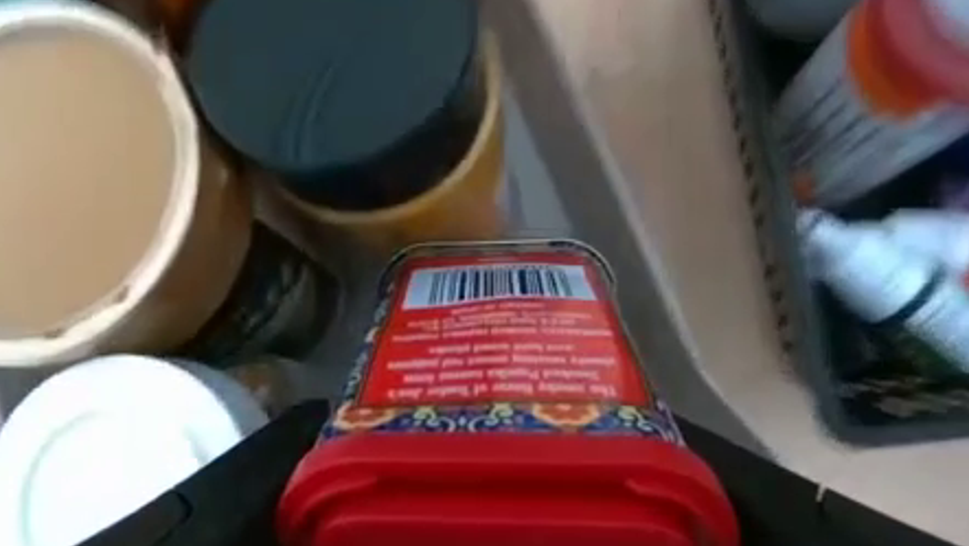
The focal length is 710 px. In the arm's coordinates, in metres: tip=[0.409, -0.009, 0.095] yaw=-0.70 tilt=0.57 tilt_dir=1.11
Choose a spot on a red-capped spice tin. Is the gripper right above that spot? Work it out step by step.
Red-capped spice tin: at (507, 518)
Where the gripper would land: (479, 439)
Offset right in the picture ≈ 0.005 m
Offset up in the picture ≈ -0.009 m
Picture right, in the arm's axes = (cos(yaw), sin(yaw)) = (cos(-0.70), sin(-0.70)) = (0.765, -0.644)
Picture up, in the arm's axes = (-sin(yaw), cos(yaw)) = (0.644, 0.765)
Move = offset right · picture right + offset up · picture up = 0.005 · (0.765, -0.644) + (-0.009) · (0.644, 0.765) = (-0.002, -0.010) m
Goal = tip + move = (0.409, -0.009) + (-0.002, -0.010) = (0.407, -0.019) m
Length of the move = √((-0.002)² + (-0.010)²) = 0.010 m
Lined up (within 0.02 m)? 0.010 < 0.02, so yes
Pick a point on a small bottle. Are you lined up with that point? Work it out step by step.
Small bottle: at (886, 283)
Where the gripper would land: (479, 439)
Offset right in the picture ≈ 0.090 m
Offset up in the picture ≈ 0.036 m
Picture right, in the arm's axes = (cos(yaw), sin(yaw)) = (cos(-0.70), sin(-0.70)) = (0.765, -0.644)
Picture up, in the arm's axes = (-sin(yaw), cos(yaw)) = (0.644, 0.765)
Move = offset right · picture right + offset up · picture up = 0.090 · (0.765, -0.644) + 0.036 · (0.644, 0.765) = (0.092, -0.030) m
Goal = tip + move = (0.409, -0.009) + (0.092, -0.030) = (0.501, -0.039) m
Length of the move = √(0.092² + (-0.030)²) = 0.097 m
Lined up (within 0.02 m)? 0.097 ≥ 0.02, so no
